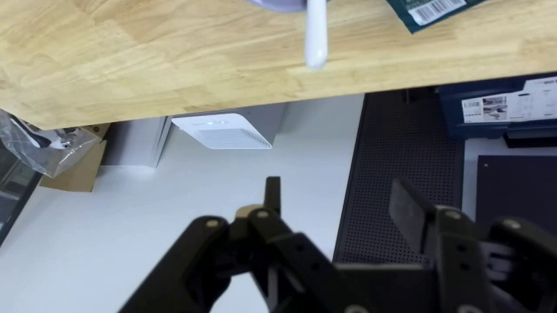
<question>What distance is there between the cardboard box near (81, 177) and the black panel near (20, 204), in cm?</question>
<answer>99.7cm</answer>
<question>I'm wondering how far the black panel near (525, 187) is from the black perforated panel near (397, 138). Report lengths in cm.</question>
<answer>35.6cm</answer>
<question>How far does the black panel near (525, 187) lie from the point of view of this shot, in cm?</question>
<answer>72.1cm</answer>
